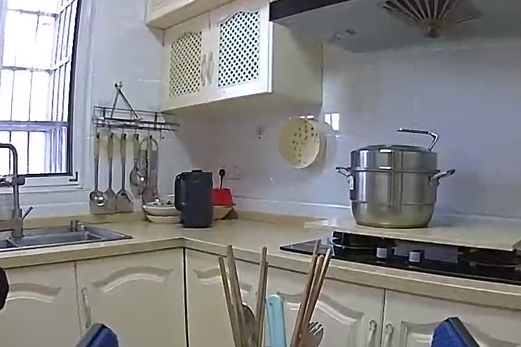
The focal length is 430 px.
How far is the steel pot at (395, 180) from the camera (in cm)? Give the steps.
Physical size ≈ 28.9 cm
Edge pixels: (351, 205), (437, 166)
Apparent size = √((437 − 351)² + (205 − 166)²) = 94 px
Distance = focal length × physical size / apparent size = 430 × 28.9 / 94 = 132.2 cm
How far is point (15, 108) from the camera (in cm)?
167.3
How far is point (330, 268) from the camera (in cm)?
113.6
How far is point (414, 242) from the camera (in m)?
1.123
